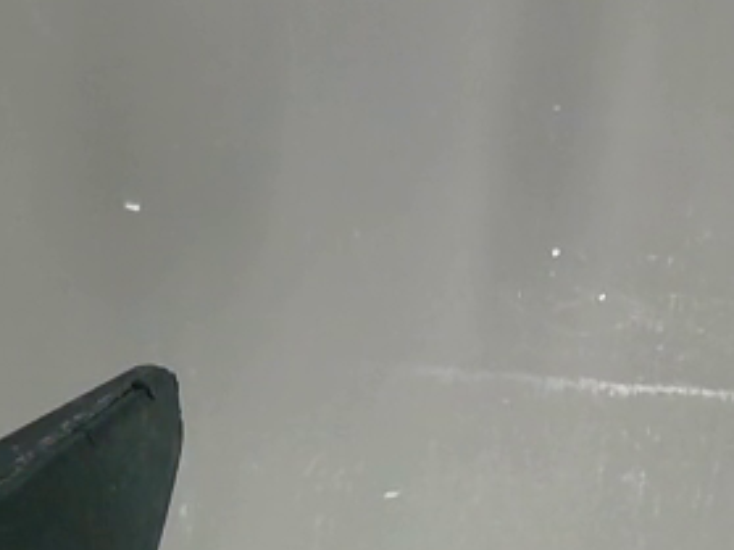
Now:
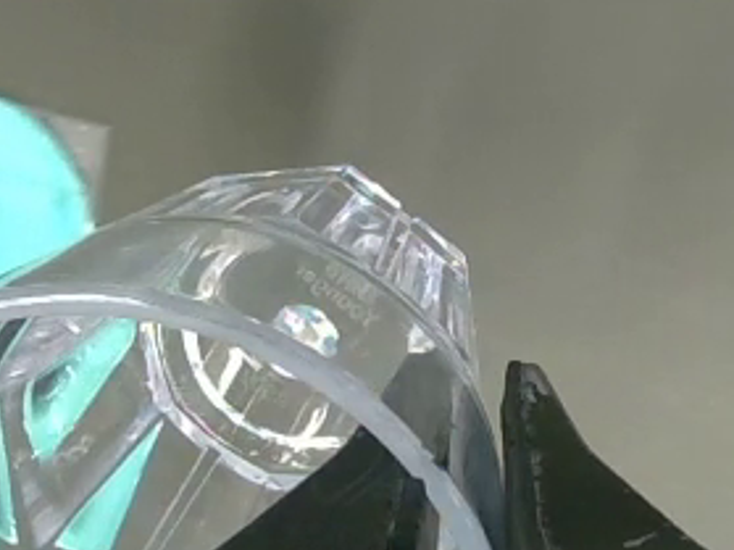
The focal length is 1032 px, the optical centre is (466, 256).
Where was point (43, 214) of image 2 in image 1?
out of view
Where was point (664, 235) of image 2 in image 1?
[304, 22]
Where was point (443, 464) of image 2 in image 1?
moved
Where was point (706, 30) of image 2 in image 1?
out of view
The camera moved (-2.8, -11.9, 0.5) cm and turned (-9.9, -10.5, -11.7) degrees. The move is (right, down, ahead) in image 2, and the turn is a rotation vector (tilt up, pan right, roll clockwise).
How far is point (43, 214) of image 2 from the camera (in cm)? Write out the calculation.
Same point in image 1: out of view, so can't triangulate
Depth by eye ≈ 29.7 cm
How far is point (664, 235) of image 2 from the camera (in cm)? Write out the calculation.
Same point in image 1: (304, 22)
Lens distortion: small
Corrected for the turn = (304, 22) rotated by (9.9, 10.5, 11.7) degrees = (562, -182)
Disparity in y = -182 − 235 = -417 px
Pixels from centre = -182 − 256 = -438 px
Depth = (focal length × move down − pixels from centre × move ahead) ÷ disparity = (1032 × (-11.9) − (-438) × 0.5) ÷ (-417) = (-12280.8 − (-219)) ÷ (-417) = -12061.8 ÷ (-417) = 28.9 cm
